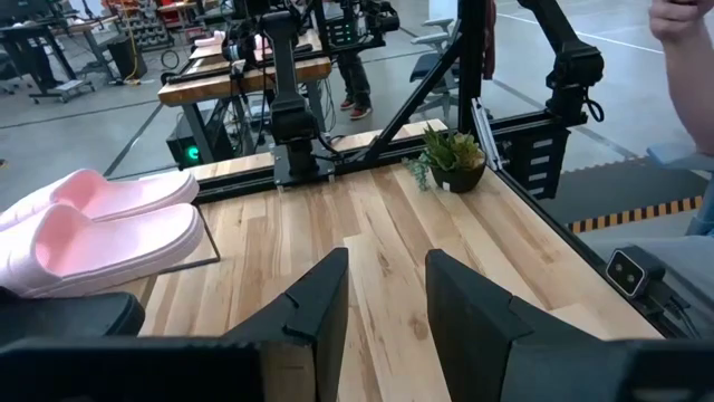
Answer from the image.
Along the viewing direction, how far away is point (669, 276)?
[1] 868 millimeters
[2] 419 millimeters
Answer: 2
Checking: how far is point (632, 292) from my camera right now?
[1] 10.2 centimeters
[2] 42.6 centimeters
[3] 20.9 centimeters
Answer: 2
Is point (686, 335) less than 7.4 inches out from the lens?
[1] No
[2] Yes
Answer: 1
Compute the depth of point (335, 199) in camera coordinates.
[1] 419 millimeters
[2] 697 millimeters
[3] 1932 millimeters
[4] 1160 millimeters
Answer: 2
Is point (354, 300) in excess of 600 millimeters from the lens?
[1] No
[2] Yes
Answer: 1
